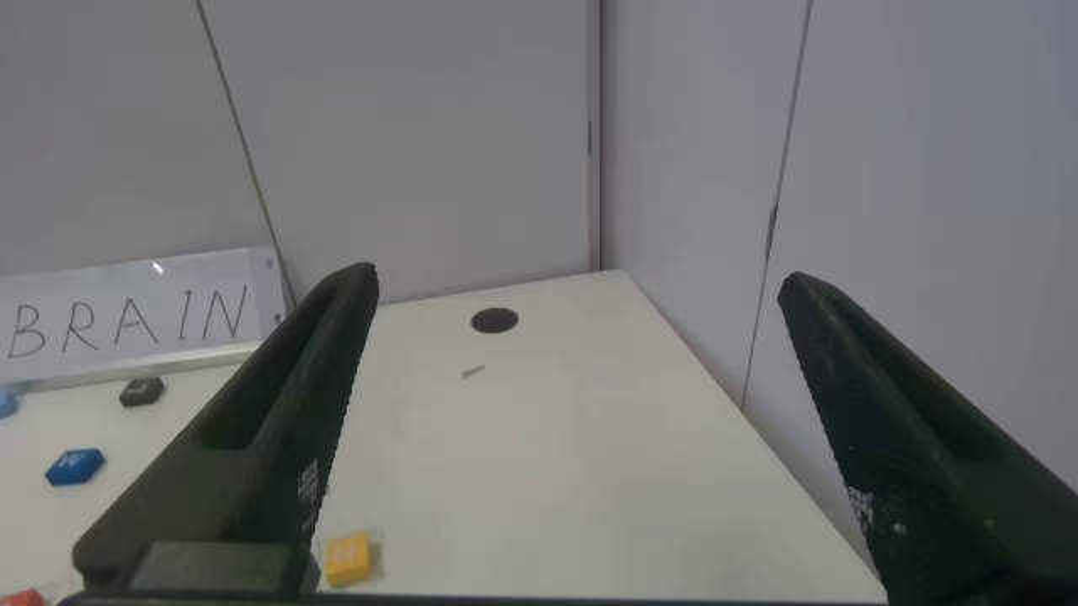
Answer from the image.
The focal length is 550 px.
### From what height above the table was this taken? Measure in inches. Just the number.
14.4

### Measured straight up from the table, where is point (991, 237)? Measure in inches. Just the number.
9.3

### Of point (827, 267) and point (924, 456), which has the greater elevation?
point (924, 456)

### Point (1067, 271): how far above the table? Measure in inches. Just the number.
9.2

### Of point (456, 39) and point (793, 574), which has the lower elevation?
point (793, 574)

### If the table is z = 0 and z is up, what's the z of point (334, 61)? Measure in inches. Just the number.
11.8

